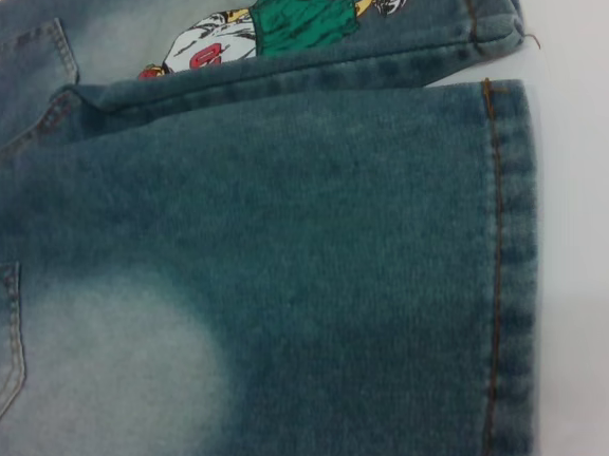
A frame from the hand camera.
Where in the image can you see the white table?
(593, 187)
